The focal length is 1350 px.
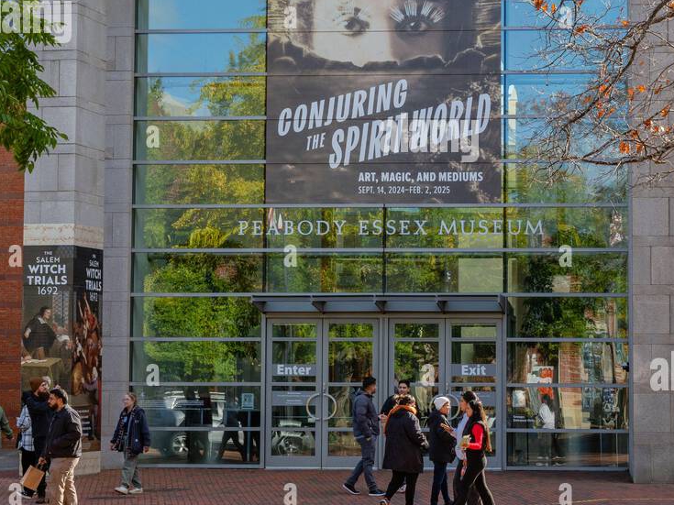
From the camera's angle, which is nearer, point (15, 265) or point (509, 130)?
point (509, 130)

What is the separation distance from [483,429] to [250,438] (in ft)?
29.4

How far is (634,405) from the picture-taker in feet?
75.2

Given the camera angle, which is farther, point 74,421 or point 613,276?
point 613,276

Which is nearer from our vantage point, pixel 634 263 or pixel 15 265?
pixel 634 263

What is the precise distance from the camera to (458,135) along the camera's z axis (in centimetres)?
2419

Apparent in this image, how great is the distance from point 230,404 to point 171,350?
1.48m

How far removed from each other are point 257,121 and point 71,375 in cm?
570

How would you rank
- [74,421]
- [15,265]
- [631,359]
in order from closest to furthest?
[74,421]
[631,359]
[15,265]

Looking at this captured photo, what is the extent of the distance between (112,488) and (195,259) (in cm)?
530

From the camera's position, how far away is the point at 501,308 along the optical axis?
77.7ft

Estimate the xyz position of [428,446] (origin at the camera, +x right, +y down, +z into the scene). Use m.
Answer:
(1.23, 2.60, 18.25)

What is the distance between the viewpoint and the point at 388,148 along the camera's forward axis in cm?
2440

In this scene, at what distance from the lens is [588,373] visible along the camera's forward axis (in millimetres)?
23822

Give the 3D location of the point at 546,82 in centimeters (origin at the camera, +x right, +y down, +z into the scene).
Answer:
(377, -306, 2400)

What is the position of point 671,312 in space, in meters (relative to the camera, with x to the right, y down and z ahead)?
(5.74, 1.05, 22.95)

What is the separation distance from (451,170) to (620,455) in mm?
5831

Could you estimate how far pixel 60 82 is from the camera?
23.9 meters

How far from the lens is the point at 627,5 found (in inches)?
934

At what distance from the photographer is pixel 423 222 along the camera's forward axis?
24.4 metres

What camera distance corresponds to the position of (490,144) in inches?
948

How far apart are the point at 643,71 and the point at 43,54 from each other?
10507mm

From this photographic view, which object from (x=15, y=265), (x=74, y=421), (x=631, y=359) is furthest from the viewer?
(x=15, y=265)
